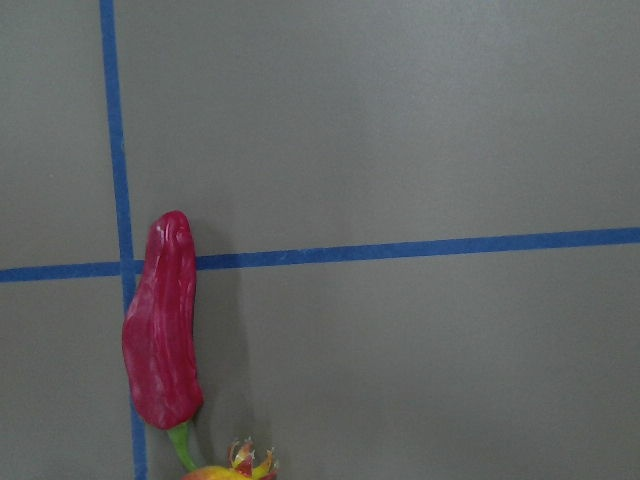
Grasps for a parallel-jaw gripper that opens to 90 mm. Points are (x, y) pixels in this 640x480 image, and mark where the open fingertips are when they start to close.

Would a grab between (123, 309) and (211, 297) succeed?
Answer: Yes

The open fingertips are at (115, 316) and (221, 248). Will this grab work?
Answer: Yes

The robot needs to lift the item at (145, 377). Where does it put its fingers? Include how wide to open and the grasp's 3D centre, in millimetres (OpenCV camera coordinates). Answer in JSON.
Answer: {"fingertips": [[110, 318], [223, 321]], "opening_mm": 78, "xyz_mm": [-103, 55, 310]}

